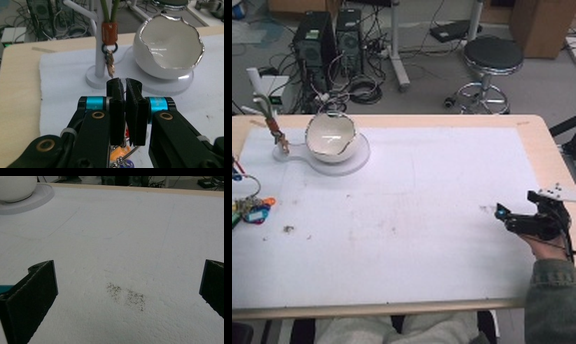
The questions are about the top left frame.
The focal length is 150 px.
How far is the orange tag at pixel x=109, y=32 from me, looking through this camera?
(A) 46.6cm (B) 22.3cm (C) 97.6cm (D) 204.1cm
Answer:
(B) 22.3cm
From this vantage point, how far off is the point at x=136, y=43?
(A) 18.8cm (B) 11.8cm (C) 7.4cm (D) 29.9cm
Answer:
(D) 29.9cm
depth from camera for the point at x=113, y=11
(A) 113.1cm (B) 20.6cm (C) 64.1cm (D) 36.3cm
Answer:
(B) 20.6cm
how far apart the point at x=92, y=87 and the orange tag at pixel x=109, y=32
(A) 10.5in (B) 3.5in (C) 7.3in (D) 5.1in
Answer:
(D) 5.1in
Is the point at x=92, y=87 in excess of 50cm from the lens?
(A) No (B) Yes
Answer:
(A) No
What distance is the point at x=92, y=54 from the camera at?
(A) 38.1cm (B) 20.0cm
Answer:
(A) 38.1cm
